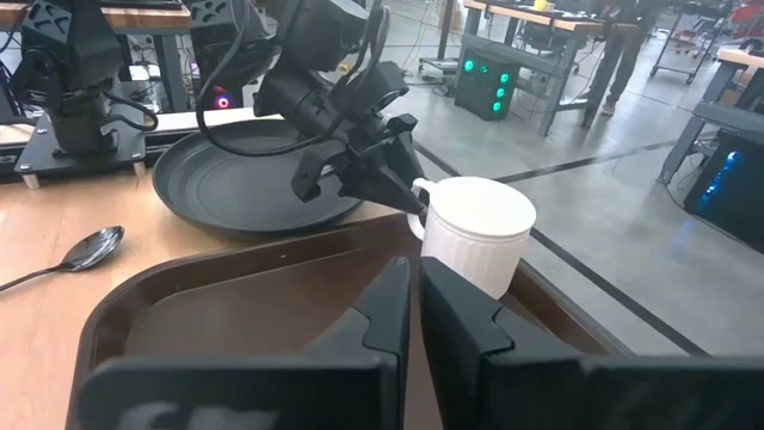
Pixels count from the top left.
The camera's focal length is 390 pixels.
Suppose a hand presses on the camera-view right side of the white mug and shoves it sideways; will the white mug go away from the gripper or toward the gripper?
Toward the gripper.
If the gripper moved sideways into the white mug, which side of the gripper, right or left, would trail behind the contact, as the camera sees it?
Left.
